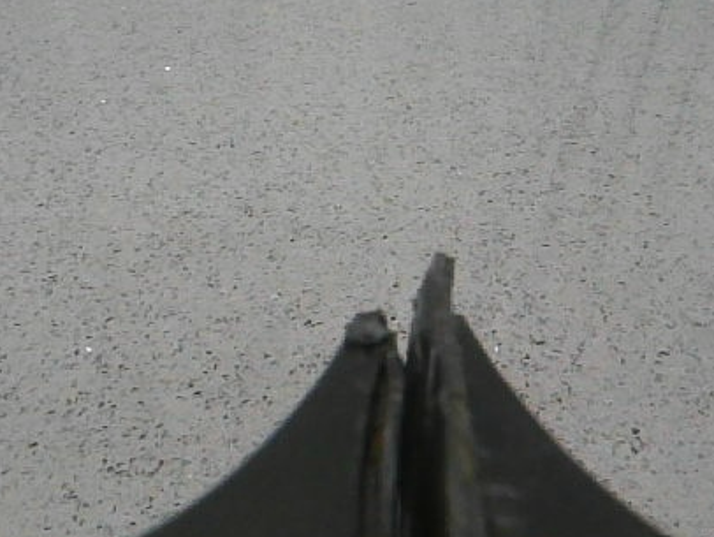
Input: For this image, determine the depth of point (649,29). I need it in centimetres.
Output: About 55.6 cm.
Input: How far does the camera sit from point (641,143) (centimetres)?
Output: Looks like 44.4 cm.
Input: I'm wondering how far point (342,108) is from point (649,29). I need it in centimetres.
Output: 22.9 cm
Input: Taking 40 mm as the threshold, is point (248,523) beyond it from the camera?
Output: Yes.
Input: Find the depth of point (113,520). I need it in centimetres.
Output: Close to 28.3 cm.
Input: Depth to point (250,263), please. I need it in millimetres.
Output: Close to 377 mm.
